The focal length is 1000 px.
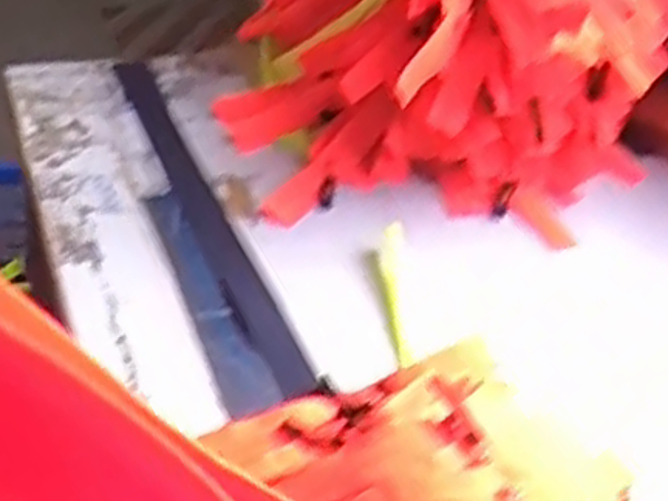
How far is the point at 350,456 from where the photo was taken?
0.610m

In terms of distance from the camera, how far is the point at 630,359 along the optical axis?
82.9cm

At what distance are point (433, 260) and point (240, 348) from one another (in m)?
0.196

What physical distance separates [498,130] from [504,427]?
361 mm

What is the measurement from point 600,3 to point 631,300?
280 mm

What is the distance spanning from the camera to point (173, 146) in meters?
0.948

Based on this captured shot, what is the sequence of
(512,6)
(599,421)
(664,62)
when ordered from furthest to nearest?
(664,62) → (512,6) → (599,421)

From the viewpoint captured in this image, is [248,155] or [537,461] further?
[248,155]

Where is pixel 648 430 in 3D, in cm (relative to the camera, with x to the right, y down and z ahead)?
(23.1, 13.3, 75.5)

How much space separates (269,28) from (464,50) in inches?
9.79

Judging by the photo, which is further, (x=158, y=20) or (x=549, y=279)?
(x=158, y=20)

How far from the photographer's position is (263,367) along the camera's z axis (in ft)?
2.568

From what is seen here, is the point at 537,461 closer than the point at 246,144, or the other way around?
the point at 537,461

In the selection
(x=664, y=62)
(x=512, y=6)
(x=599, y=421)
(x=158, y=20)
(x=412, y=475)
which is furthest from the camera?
(x=158, y=20)

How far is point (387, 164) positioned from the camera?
3.203ft

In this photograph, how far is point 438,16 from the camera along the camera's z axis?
88.9cm

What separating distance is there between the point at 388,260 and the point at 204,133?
237 mm

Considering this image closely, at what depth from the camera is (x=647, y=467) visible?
716mm

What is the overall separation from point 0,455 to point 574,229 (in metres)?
0.898

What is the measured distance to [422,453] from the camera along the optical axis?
60.2cm

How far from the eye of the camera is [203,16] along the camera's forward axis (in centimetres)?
272.0

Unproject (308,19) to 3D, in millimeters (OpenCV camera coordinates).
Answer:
(-27, -244, 1043)

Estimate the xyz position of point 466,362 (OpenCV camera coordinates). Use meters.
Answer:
(0.099, 0.084, 0.759)
